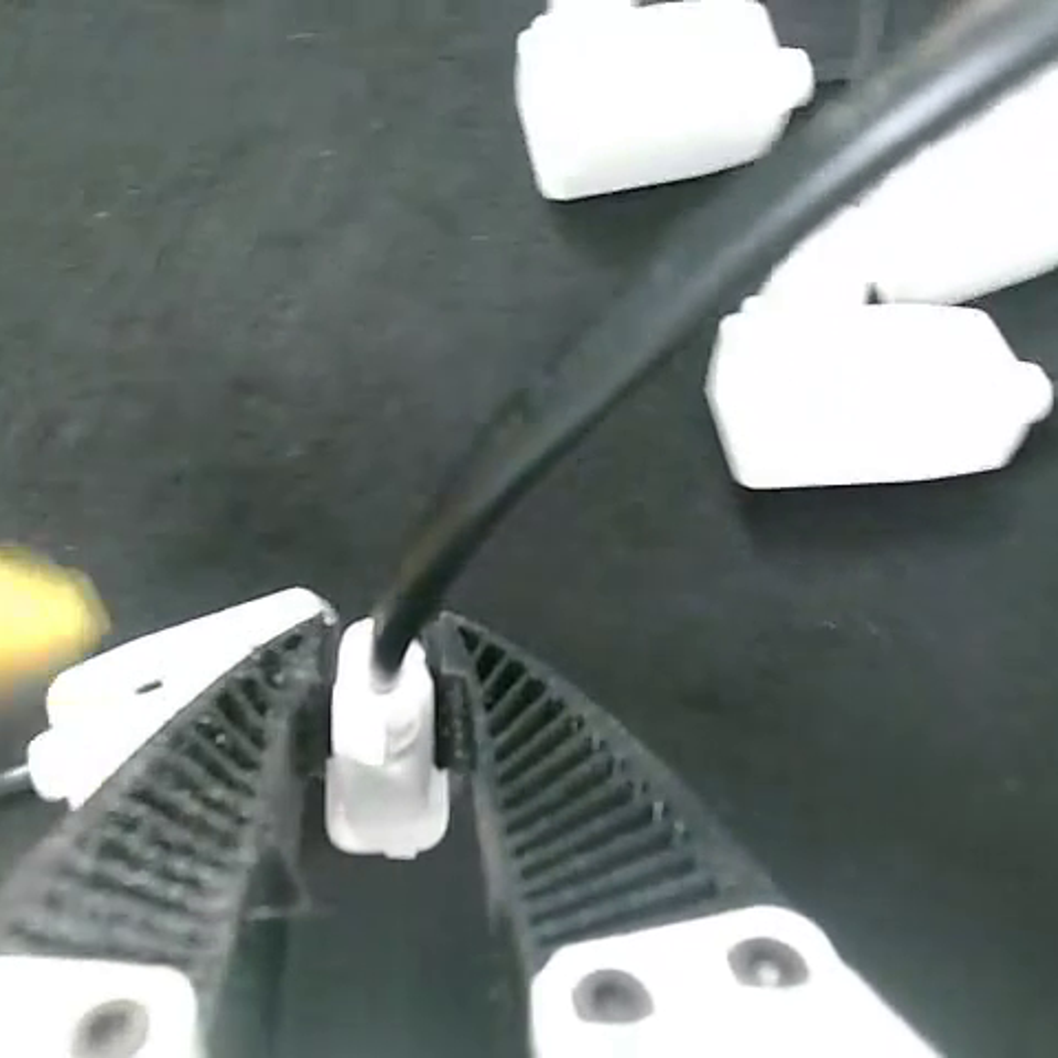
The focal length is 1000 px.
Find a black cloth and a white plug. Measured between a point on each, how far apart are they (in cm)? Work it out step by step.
Black cloth: pixel (170, 281), depth ≈ 20.9 cm
White plug: pixel (655, 93), depth ≈ 19.2 cm
Gap in the image plane ≈ 10.3 cm
Depth gap = 20.9 − 19.2 = 1.7 cm
Distance = √(gap in the image plane² + depth gap²) = √(10.3² + 1.7²) = 10.4 cm
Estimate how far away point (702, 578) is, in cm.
18.7
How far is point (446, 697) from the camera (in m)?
0.118
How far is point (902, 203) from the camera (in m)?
0.186
